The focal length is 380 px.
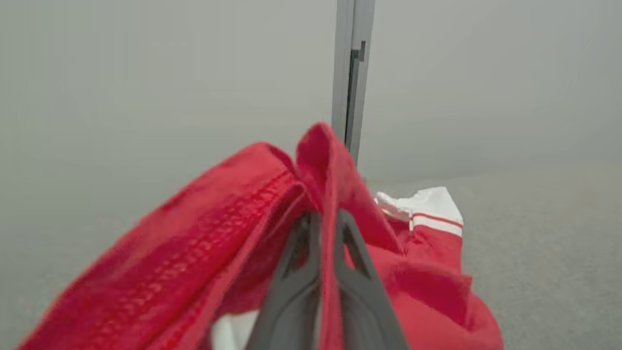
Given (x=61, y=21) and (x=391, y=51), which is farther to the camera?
(x=391, y=51)

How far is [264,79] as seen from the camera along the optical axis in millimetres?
658

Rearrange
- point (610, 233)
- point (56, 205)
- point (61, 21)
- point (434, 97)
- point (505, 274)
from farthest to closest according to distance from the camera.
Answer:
1. point (434, 97)
2. point (56, 205)
3. point (61, 21)
4. point (610, 233)
5. point (505, 274)

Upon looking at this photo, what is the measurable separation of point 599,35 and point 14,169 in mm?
1155

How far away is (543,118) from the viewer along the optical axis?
835mm

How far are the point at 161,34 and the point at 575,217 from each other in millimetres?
605

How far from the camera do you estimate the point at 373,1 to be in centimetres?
65.1

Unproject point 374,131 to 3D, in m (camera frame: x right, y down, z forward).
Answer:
(0.130, -0.088, 0.758)

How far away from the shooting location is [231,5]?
1.974 ft

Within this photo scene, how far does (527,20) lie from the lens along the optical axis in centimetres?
73.0

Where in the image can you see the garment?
(167, 291)

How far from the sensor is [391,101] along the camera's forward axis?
73.8 centimetres

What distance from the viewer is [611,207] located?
0.377m

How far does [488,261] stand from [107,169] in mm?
616

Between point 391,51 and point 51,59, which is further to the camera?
point 391,51

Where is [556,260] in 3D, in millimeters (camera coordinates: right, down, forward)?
(206, 72, 297)

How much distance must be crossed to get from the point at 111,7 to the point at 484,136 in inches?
29.22

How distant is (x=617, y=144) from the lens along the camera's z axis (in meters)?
0.926
